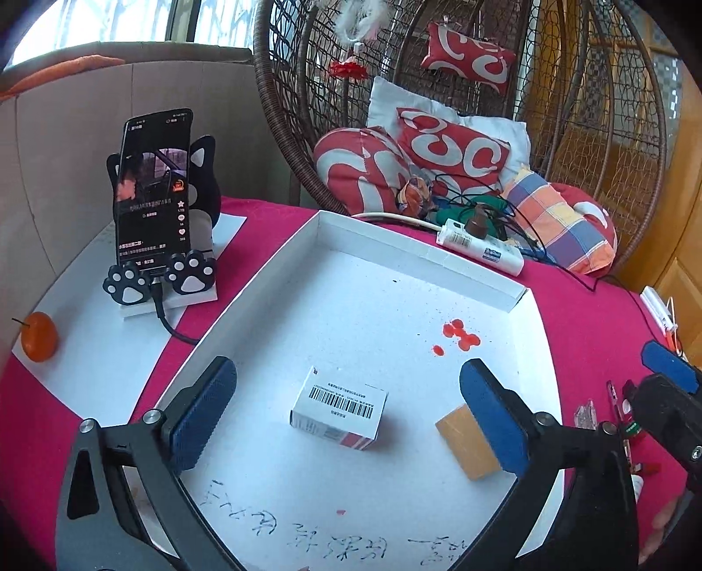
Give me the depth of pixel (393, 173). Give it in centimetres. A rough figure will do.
39 cm
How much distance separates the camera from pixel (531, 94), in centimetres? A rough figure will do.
62 cm
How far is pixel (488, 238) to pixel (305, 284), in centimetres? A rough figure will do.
26 cm
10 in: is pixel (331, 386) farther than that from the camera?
no
